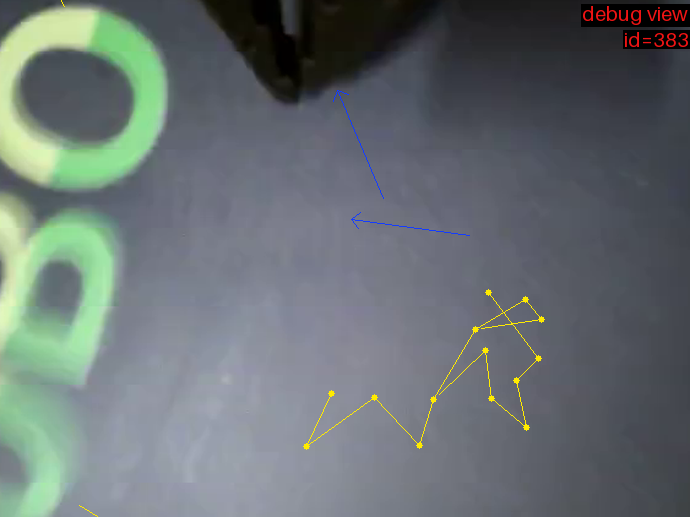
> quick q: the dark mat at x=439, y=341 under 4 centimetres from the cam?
no
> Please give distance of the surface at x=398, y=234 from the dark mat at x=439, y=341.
roughly 2.6 centimetres
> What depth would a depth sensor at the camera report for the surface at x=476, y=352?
roughly 9.6 centimetres
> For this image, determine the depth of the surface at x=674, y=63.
roughly 9.6 centimetres
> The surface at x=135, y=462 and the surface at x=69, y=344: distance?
roughly 3.1 centimetres
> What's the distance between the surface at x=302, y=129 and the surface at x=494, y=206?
roughly 4.8 centimetres
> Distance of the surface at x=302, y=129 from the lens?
roughly 9.9 centimetres
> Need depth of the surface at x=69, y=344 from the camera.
roughly 10.1 centimetres
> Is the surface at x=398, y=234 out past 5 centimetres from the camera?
yes
